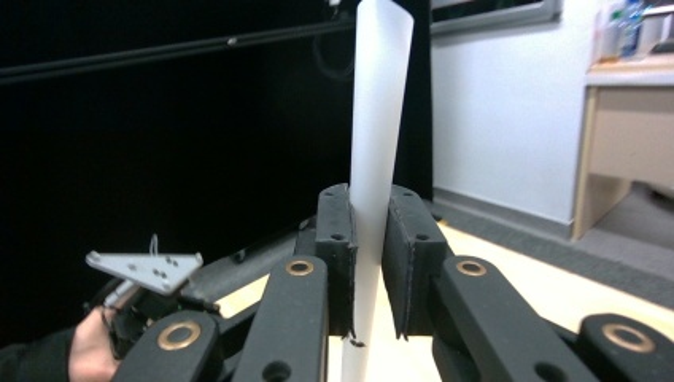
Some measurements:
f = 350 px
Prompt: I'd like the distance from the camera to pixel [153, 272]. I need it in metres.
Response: roughly 0.324 m

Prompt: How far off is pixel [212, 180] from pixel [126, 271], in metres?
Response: roughly 1.264 m

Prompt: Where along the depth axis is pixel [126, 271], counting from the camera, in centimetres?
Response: roughly 31.7 cm

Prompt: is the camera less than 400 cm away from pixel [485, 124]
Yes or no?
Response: yes

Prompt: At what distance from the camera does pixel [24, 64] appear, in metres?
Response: roughly 1.052 m

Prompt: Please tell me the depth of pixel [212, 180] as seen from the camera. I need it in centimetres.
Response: roughly 152.5 cm

